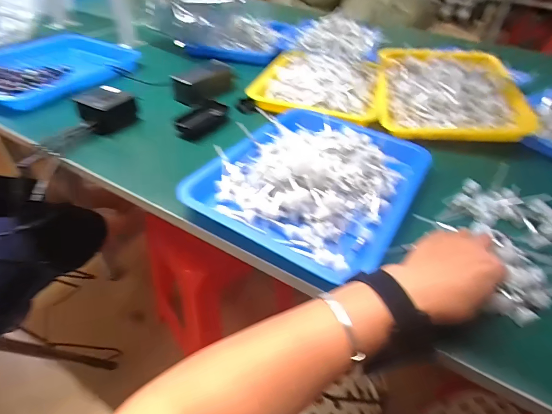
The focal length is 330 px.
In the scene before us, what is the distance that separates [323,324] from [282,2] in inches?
81.10

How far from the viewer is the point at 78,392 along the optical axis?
3.058 feet

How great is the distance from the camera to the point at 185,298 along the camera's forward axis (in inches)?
29.90

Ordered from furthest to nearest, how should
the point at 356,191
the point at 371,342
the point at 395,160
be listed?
1. the point at 395,160
2. the point at 356,191
3. the point at 371,342

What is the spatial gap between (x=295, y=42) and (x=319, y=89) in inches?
13.01

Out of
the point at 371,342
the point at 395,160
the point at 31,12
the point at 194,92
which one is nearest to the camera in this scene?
the point at 371,342

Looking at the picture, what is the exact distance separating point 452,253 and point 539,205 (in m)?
0.243

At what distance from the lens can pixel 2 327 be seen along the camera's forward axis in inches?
24.90

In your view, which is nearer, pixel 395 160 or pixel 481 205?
pixel 481 205

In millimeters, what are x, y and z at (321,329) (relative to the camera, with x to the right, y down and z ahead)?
(33, 88, 236)

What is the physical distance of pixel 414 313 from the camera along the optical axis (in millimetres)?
246

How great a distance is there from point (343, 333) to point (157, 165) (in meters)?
0.515

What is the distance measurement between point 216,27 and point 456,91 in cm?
61.7

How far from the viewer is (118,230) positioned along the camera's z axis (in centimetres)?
112.5

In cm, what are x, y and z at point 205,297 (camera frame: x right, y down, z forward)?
(-16.4, 21.2, 76.7)

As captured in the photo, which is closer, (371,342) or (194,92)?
(371,342)

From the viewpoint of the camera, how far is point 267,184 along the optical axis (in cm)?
44.3

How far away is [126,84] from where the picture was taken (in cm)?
66.3

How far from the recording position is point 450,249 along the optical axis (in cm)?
30.4

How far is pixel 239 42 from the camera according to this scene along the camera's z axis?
865 millimetres

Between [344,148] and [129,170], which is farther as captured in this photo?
[129,170]

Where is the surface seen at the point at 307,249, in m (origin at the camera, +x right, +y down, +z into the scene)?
(0.036, 0.050, 0.380)

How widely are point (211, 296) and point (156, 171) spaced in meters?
0.325
